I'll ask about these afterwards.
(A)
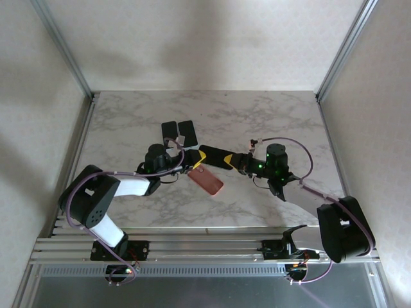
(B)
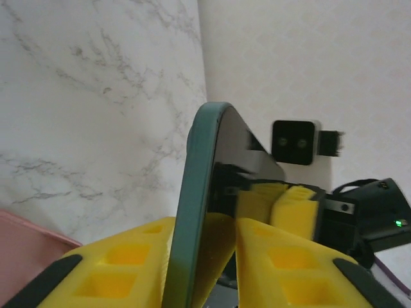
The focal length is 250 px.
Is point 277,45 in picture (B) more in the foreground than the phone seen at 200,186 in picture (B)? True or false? False
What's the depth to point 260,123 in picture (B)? The distance between the lens and point 260,123 in picture (B) is 670 mm.
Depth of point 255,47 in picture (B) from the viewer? The estimated depth of point 255,47 in picture (B) from the camera is 651 mm.
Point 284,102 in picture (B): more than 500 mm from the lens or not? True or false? True
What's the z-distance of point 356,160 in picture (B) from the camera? The depth at point 356,160 in picture (B) is 618 mm.
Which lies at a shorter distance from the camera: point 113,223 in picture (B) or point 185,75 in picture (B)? Between point 113,223 in picture (B) and point 185,75 in picture (B), the one closer to the camera is point 113,223 in picture (B).
